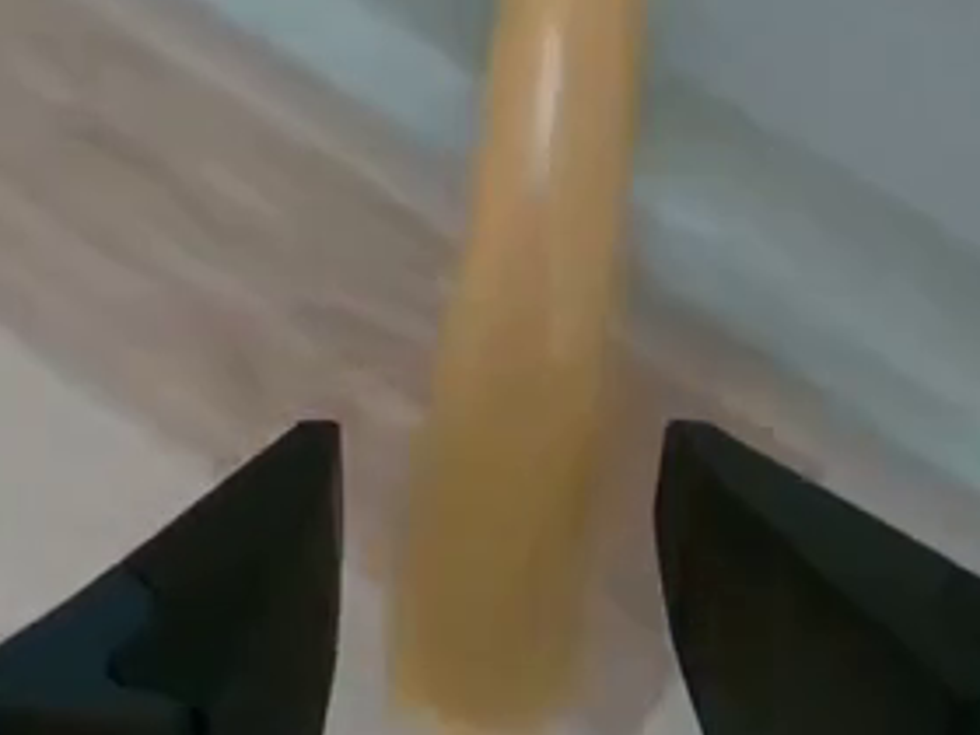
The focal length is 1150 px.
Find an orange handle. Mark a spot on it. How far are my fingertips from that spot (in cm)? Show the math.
Where the fingertips would meet: pixel (489, 475), depth ≈ 10.9 cm
Orange handle: pixel (526, 355), depth ≈ 11.0 cm
Forward = object depth - fingertip depth = 11.0 - 10.9 = 0.1 cm
Right of the fingertips ≈ 0.4 cm
Down from the fingertips ≈ -1.1 cm
Straight-line distance = √(forward² + right² + down²) = √(0.1² + 0.4² + (-1.1)²) = 1.2 cm
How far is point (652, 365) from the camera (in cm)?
13.9
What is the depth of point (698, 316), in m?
0.14
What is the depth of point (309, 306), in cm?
15.0
